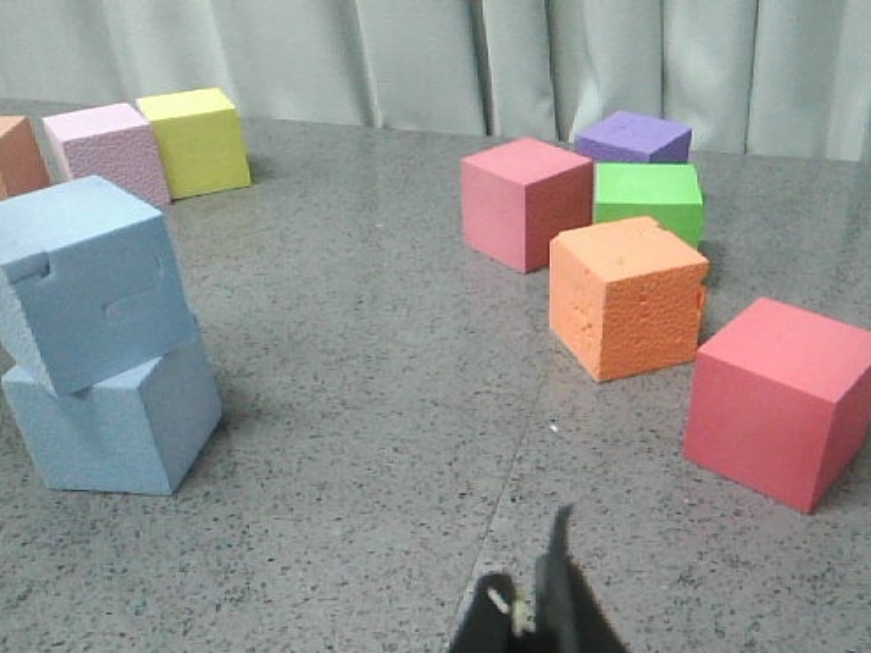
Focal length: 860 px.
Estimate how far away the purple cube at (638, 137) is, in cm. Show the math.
True span ≈ 7.5 cm
Endpoints: (579, 134), (689, 140)
Apparent span = √((689 − 579)² + (140 − 134)²) = 110 px
Depth = focal length × true span ÷ apparent span = 860 × 7.5 ÷ 110 = 58.6 cm
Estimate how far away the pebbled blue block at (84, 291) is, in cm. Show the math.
True span ≈ 8.2 cm
Endpoints: (42, 190), (118, 371)
Apparent span = √((118 − 42)² + (371 − 190)²) = 196 px
Depth = focal length × true span ÷ apparent span = 860 × 8.2 ÷ 196 = 36.0 cm
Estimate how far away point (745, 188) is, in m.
0.666
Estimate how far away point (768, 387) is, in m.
0.353
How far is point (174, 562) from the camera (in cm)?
35.3
